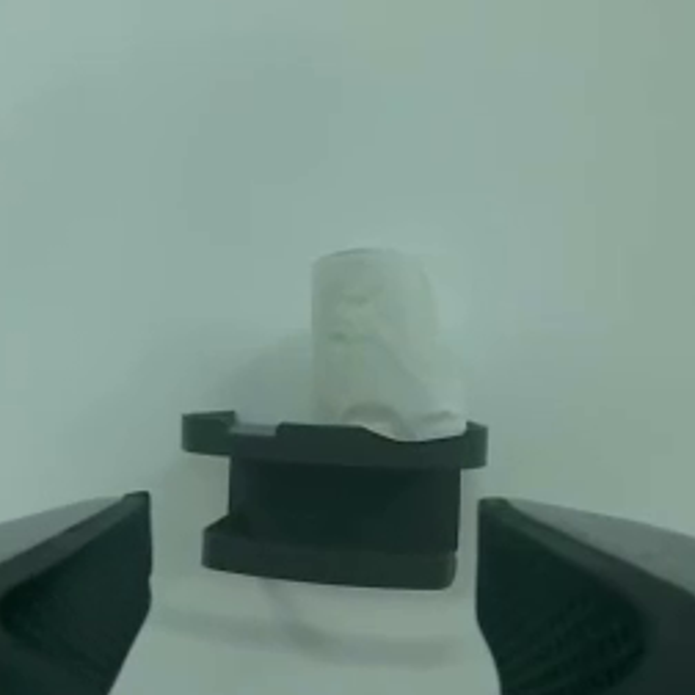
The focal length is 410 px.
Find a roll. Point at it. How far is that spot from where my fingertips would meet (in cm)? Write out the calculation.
Where the fingertips would meet: at (275, 483), depth ≈ 10.7 cm
Roll: at (384, 335), depth ≈ 22.2 cm
Forward = object depth − fingertip depth = 22.2 − 10.7 = 11.5 cm
Right of the fingertips ≈ 5.2 cm
Down from the fingertips ≈ -2.8 cm
Distance = √(forward² + right² + down²) = √(11.5² + 5.2² + (-2.8)²) = 12.9 cm
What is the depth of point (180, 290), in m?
0.374
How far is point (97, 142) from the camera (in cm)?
44.5
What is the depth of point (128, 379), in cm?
36.3
